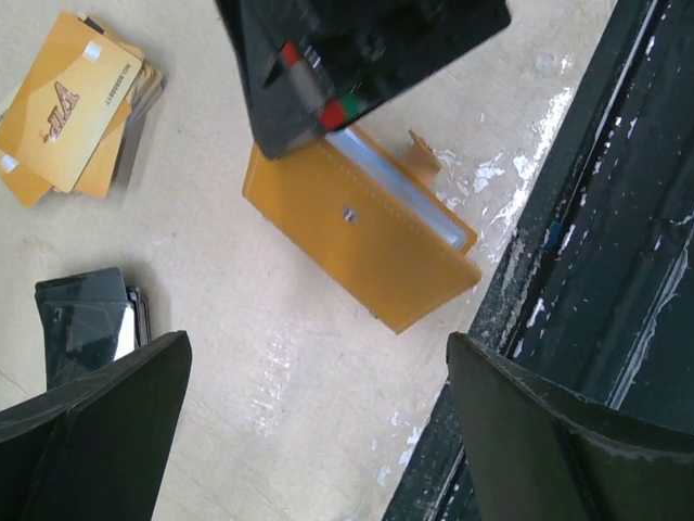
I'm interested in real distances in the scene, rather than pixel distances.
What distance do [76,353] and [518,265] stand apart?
0.261 meters

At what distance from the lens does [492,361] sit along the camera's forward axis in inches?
4.39

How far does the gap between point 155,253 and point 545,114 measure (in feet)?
0.796

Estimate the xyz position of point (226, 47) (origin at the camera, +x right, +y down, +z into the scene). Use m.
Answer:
(-0.070, -0.124, 0.270)

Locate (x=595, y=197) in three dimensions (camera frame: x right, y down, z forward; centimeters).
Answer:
(14.0, -3.6, 26.3)

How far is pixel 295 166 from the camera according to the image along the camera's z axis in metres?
0.188

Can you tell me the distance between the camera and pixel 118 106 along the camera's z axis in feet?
0.836

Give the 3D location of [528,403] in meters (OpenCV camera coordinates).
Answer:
(0.034, 0.027, 0.087)

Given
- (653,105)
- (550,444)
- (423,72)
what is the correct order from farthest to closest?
(653,105)
(423,72)
(550,444)

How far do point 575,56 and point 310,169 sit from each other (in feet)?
0.589

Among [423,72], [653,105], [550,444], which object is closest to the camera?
[550,444]

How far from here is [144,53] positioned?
0.894 feet

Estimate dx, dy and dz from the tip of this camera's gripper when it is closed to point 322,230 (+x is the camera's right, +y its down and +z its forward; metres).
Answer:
(-0.001, -0.038, 0.053)

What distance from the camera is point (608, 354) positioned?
10.49 inches

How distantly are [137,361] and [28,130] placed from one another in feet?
0.715

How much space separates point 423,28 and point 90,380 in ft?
0.340

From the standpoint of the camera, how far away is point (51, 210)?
283mm

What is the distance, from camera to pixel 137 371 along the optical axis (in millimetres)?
107

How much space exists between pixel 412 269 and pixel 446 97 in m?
0.131

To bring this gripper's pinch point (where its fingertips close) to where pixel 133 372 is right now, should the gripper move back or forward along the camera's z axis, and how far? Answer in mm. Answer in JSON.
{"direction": "back", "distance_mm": 43}

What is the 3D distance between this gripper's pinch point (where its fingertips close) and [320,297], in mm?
131

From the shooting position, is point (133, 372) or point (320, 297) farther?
point (320, 297)

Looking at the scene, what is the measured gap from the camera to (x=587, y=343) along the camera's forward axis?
0.268m

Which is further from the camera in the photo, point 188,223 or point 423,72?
point 188,223

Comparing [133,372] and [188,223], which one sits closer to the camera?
[133,372]

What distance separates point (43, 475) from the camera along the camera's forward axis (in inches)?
2.85

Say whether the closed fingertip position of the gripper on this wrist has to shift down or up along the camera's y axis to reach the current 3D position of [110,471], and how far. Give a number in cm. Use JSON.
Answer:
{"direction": "down", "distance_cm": 1.7}
